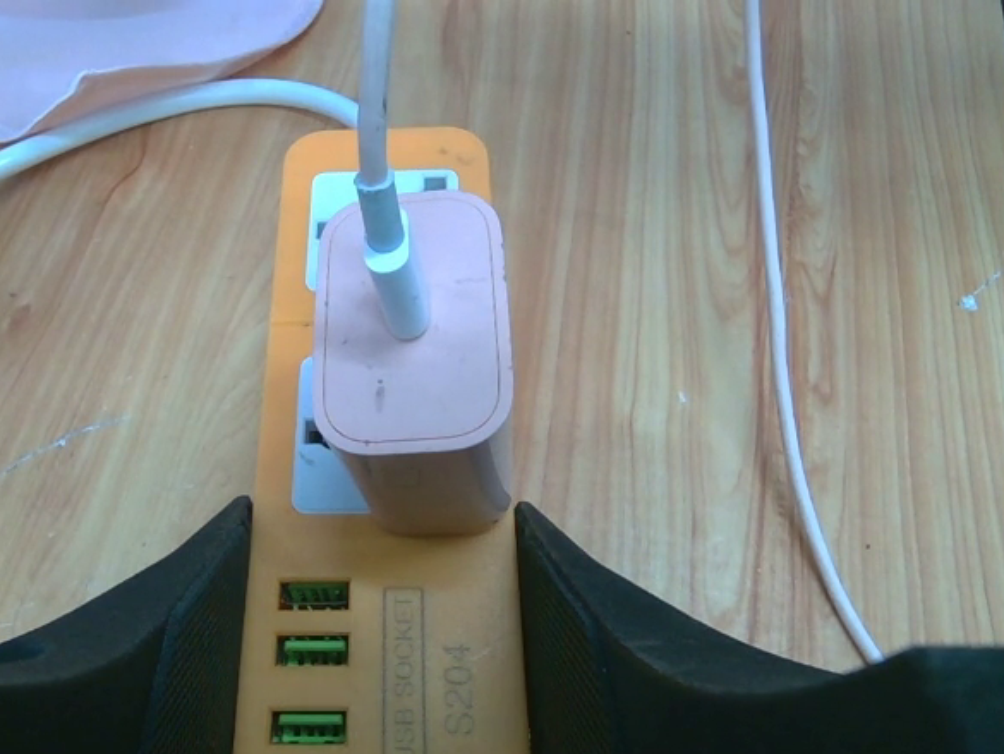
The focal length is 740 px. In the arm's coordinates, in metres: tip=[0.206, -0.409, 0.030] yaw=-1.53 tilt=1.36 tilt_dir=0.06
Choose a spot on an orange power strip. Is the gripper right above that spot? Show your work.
Orange power strip: at (392, 741)
Spot straight below the gripper: (390, 511)
Offset right in the image ~ 0.003 m
Offset up in the image ~ -0.043 m
Image right, in the arm's axes = (cos(yaw), sin(yaw)) = (cos(-1.53), sin(-1.53)) = (0.041, -0.999)
Image up, in the arm's axes = (-sin(yaw), cos(yaw)) = (0.999, 0.041)
Move = offset right * image right + offset up * image up = 0.003 * (0.041, -0.999) + (-0.043) * (0.999, 0.041) = (-0.043, -0.005) m
Goal = tip + move = (0.206, -0.409) + (-0.043, -0.005) = (0.163, -0.414) m
Distance to move = sqrt((-0.043)**2 + (-0.005)**2) = 0.043 m
Lined up (within 0.02 m)? 0.043 >= 0.02, so no
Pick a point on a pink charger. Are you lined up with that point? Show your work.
Pink charger: at (414, 361)
Spot straight below the gripper: (390, 511)
Offset right in the image ~ 0.010 m
Offset up in the image ~ 0.001 m
Image right, in the arm's axes = (cos(yaw), sin(yaw)) = (cos(-1.53), sin(-1.53)) = (0.041, -0.999)
Image up, in the arm's axes = (-sin(yaw), cos(yaw)) = (0.999, 0.041)
Move = offset right * image right + offset up * image up = 0.010 * (0.041, -0.999) + 0.001 * (0.999, 0.041) = (0.001, -0.010) m
Goal = tip + move = (0.206, -0.409) + (0.001, -0.010) = (0.207, -0.419) m
Distance to move = sqrt(0.001**2 + (-0.010)**2) = 0.010 m
Lined up (within 0.02 m)? 0.010 < 0.02, so yes
